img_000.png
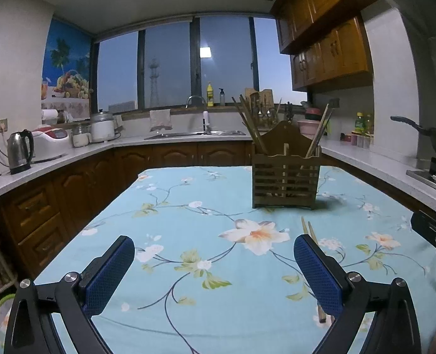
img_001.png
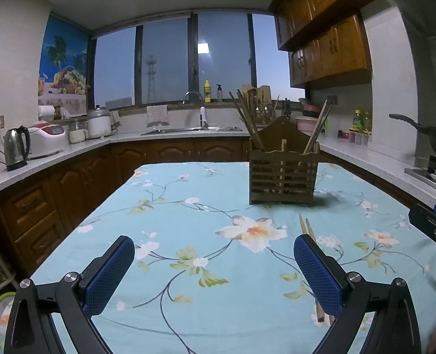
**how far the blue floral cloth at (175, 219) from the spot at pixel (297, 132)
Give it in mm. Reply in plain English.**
distance from the blue floral cloth at (175, 219) to the spot at pixel (297, 132) is roughly 323 millimeters

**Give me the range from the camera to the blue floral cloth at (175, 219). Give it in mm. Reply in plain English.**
The camera is separated from the blue floral cloth at (175, 219) by 348 millimeters.

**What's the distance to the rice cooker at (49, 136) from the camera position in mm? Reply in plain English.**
The range from the camera to the rice cooker at (49, 136) is 809 millimeters.

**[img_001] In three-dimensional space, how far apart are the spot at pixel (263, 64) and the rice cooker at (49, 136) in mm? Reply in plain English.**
As the crow flies, the spot at pixel (263, 64) to the rice cooker at (49, 136) is 2102 millimeters.

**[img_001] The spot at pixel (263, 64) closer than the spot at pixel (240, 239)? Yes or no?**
No

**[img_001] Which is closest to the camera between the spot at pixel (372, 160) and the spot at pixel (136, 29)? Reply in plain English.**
Of the spot at pixel (136, 29) and the spot at pixel (372, 160), the one nearer the lens is the spot at pixel (372, 160).

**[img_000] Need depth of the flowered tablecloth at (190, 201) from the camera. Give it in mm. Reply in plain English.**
The flowered tablecloth at (190, 201) sits 452 millimeters from the camera.

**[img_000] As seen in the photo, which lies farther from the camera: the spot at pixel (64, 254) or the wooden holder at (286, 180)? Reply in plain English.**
Of the spot at pixel (64, 254) and the wooden holder at (286, 180), the one sitting further away is the wooden holder at (286, 180).

